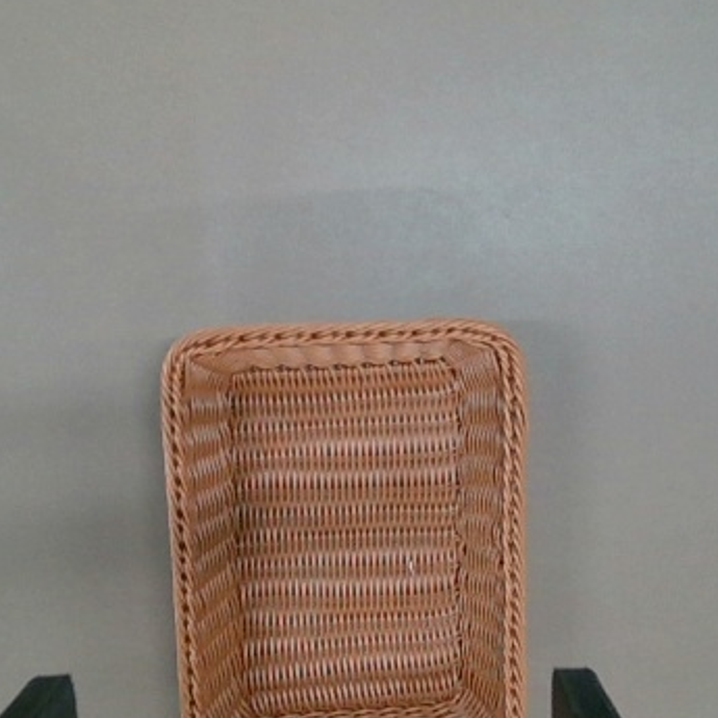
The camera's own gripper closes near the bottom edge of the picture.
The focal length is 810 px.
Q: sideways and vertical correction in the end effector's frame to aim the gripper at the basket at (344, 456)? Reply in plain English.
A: You'd move 4 millimetres to the left and 39 millimetres down.
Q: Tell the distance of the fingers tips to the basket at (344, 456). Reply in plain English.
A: The fingertips are 438 millimetres from the basket.
